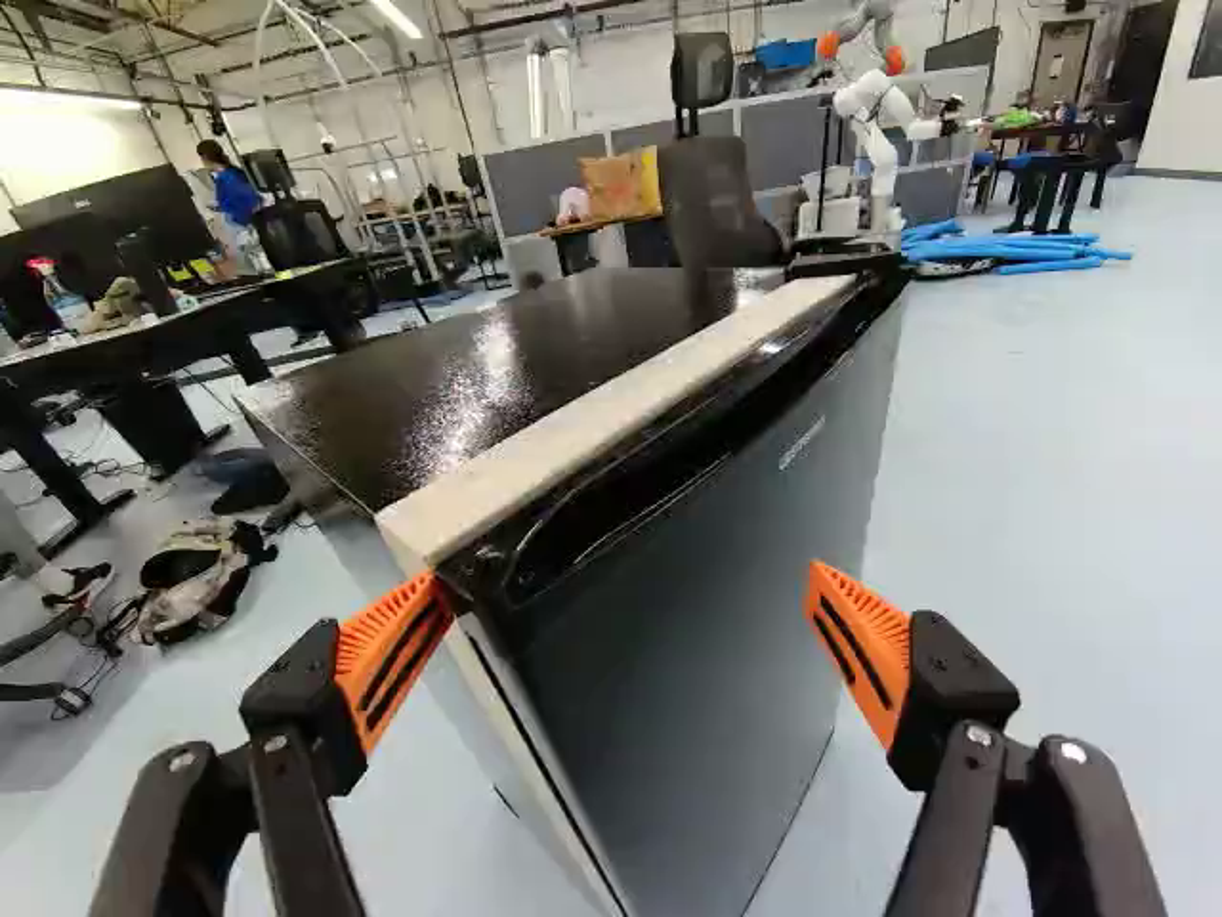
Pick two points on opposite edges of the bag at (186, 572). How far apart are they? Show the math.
Physical size ≈ 28.7 cm
Edge pixels: (160, 549), (232, 614)
Apparent size = √((232 − 160)² + (614 − 549)²) = 97 px
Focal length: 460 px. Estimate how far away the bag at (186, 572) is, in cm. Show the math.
Depth = focal length × physical size / apparent size = 460 × 28.7 / 97 = 136.1 cm
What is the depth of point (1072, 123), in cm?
407.4
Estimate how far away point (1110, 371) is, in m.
1.753
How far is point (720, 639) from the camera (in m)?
0.310
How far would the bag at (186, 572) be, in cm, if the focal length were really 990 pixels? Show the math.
Depth = focal length × physical size / apparent size = 990 × 28.7 / 97 = 292.9 cm
